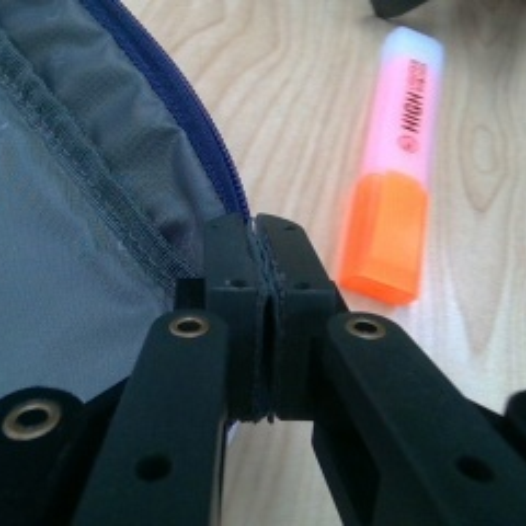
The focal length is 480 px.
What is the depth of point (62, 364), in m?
0.122
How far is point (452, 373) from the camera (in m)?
0.150
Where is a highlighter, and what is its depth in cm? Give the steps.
Location: (389, 213)
Edge pixels: (362, 160), (429, 170)
Size in pixels = √((429 − 362)² + (170 − 160)²) = 68 px
Physical size ≈ 2.3 cm
Depth = focal length × physical size ÷ size in pixels = 480 × 2.3 ÷ 68 = 16.2 cm
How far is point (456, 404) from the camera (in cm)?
6.1
